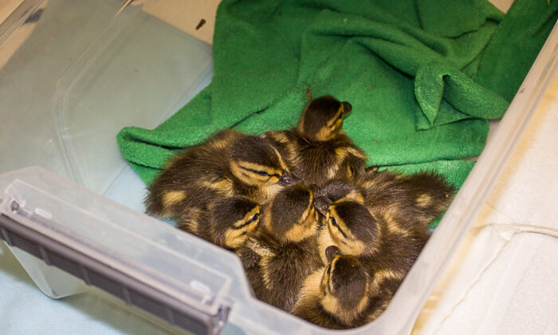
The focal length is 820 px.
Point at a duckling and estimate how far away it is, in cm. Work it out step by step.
Position in the image: (218, 174)
Endpoints: (148, 193), (280, 158)
Size in pixels = √((280 − 148)² + (193 − 158)²) = 137 px
True size ≈ 11.5 cm
Depth = focal length × true size ÷ size in pixels = 820 × 11.5 ÷ 137 = 68.8 cm
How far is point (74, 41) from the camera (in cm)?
73.6
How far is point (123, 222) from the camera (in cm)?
53.5
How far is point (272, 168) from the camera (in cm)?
66.2
